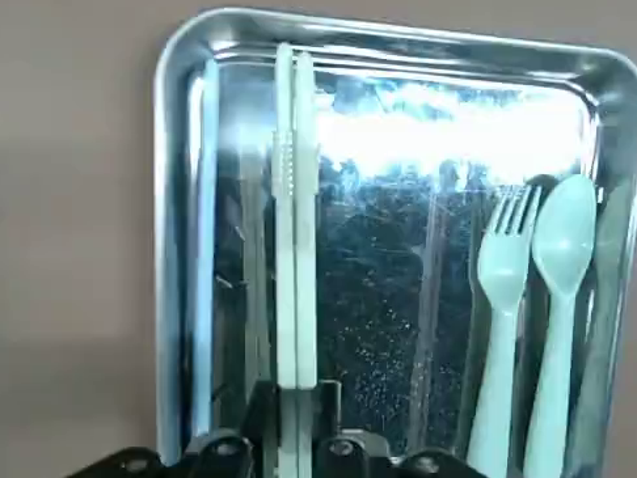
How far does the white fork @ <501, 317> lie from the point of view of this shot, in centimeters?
Its depth is about 22.7 centimeters.
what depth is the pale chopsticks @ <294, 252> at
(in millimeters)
Roughly 141 millimeters.
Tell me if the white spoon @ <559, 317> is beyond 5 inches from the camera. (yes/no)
Yes
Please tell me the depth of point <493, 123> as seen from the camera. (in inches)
About 8.5 inches.
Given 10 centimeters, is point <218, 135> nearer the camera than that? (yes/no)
No
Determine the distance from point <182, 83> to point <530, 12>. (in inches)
My estimate is 5.9 inches.
